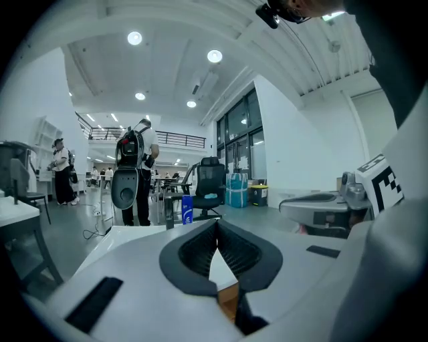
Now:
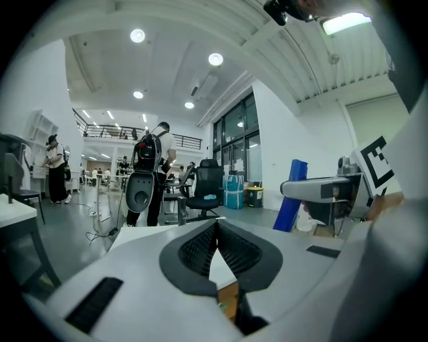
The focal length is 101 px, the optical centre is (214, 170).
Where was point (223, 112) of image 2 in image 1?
[226, 109]
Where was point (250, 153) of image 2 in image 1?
[254, 151]
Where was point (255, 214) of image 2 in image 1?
[260, 212]
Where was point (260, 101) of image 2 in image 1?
[262, 96]
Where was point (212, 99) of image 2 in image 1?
[214, 97]
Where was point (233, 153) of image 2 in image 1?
[237, 151]
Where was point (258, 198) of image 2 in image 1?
[263, 196]
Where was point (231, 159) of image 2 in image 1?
[235, 157]
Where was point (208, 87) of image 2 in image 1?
[209, 85]
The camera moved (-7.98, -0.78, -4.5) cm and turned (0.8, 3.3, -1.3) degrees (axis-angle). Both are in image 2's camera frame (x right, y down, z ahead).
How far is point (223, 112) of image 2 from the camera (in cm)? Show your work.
In image 1: (226, 109)
Lens distortion: too large to triangulate
Depth by eye ≈ 490.9 cm
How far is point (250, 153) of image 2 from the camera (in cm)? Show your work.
In image 1: (254, 151)
Lens distortion: small
Without the rotation = (254, 151) rotated by (-0.8, -3.3, 1.3) degrees = (248, 154)
Disparity in x = 248 - 250 = -2 px, too small to triangulate
Depth by eye ≈ 361.7 cm
